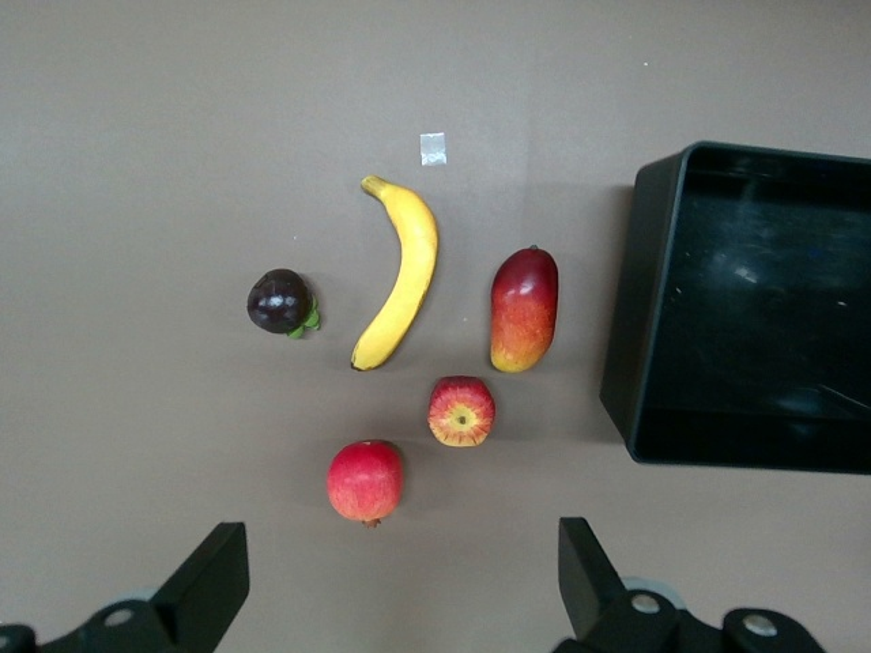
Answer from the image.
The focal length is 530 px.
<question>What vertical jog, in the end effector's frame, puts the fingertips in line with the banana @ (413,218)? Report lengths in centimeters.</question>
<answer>Up 13.9 centimeters.</answer>
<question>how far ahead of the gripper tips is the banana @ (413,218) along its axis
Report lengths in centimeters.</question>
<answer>33.9 centimeters.</answer>
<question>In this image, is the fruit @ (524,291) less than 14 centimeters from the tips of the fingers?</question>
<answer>No.</answer>
